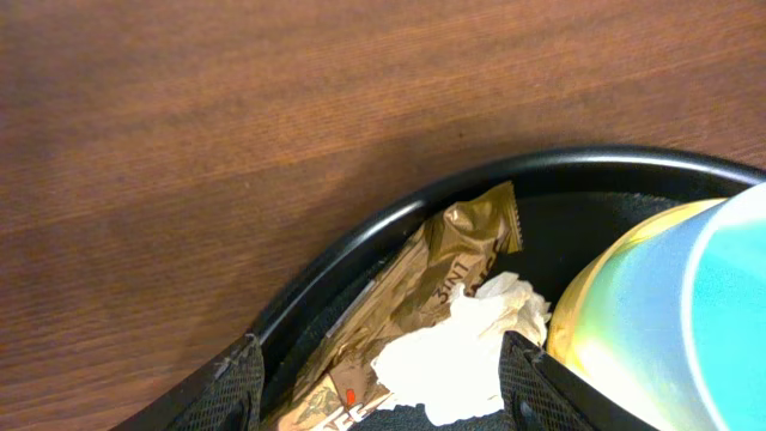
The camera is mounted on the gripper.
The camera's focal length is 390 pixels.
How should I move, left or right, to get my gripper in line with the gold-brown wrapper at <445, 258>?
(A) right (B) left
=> (A)
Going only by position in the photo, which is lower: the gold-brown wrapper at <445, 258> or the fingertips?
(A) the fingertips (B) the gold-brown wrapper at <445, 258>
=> (A)
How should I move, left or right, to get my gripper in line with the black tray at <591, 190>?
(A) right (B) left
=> (A)
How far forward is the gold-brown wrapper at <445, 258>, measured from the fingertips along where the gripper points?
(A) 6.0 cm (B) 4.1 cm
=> (A)
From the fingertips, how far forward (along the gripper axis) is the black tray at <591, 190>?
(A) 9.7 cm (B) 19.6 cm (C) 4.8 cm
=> (A)
